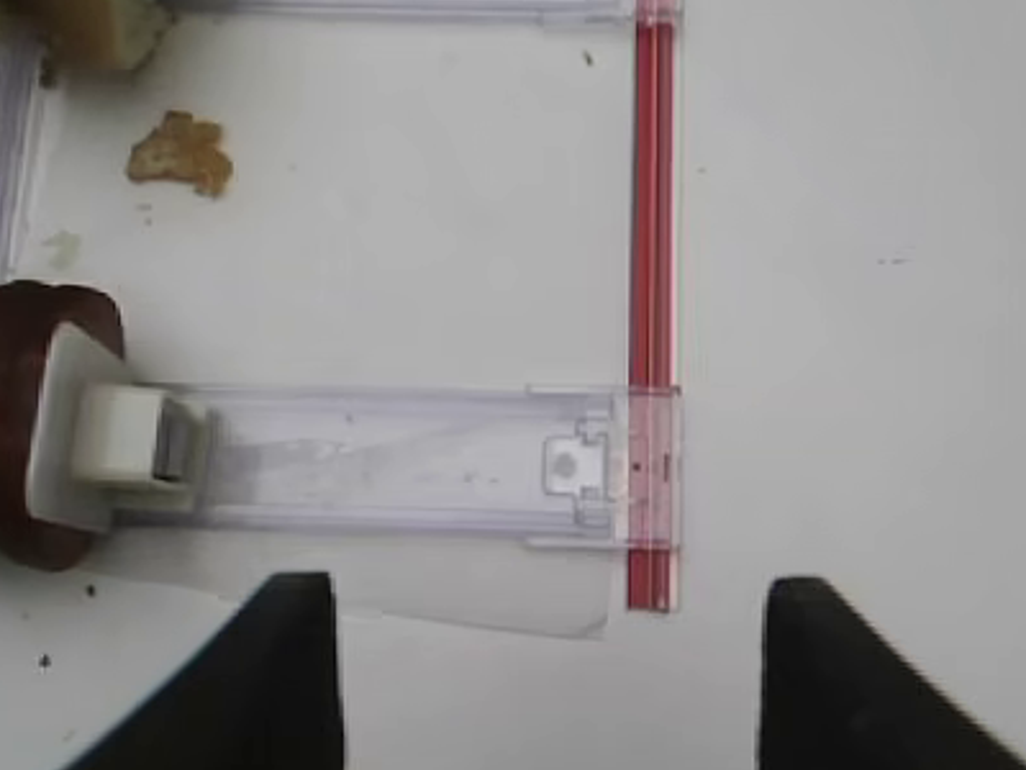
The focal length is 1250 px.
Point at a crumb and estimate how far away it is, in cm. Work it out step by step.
Location: (178, 150)
Opposite edges: (139, 143), (230, 160)
Size in the image = sqrt((230 - 139)^2 + (160 - 143)^2) = 93 px
Physical size: about 2.3 cm
Distance from the camera = focal length * physical size / size in the image = 1250 * 2.3 / 93 = 30.9 cm
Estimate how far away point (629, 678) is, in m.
0.28
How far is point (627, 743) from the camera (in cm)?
28.1
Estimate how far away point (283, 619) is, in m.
0.10
